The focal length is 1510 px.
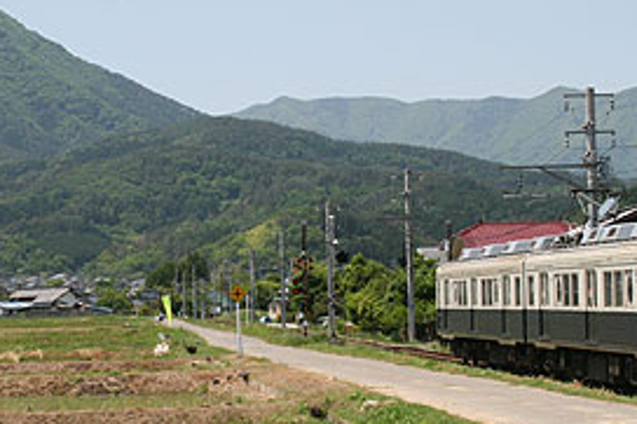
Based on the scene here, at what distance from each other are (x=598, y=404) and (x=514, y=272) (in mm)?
12009

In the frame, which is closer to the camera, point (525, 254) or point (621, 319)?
point (621, 319)

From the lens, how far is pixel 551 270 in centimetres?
3364

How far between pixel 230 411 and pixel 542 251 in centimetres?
1098

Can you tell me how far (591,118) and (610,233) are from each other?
487 inches

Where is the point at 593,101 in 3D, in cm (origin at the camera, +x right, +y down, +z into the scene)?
(786, -314, 4369)

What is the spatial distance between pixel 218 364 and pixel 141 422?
2084 cm

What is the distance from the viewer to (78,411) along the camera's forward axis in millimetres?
28294

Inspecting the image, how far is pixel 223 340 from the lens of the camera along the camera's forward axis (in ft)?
250

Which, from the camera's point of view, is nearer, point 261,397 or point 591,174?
point 261,397

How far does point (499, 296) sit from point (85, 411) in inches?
562

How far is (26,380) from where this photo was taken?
37905 millimetres

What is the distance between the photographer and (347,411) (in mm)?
25756

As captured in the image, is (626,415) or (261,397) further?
(261,397)

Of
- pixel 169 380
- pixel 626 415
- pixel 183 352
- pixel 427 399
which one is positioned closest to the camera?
pixel 626 415

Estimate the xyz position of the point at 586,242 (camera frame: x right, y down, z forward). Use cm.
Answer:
(561, 64, 3193)

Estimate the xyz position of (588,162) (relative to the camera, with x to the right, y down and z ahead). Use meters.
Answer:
(7.30, -1.32, 41.26)

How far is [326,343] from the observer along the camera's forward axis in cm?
6395

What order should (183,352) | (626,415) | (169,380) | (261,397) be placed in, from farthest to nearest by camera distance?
(183,352) > (169,380) > (261,397) > (626,415)

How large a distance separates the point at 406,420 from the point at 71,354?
33.9 meters

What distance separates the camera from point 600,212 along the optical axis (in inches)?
1644

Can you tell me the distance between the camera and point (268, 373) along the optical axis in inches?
1567

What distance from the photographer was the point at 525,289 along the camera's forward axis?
36.2 metres
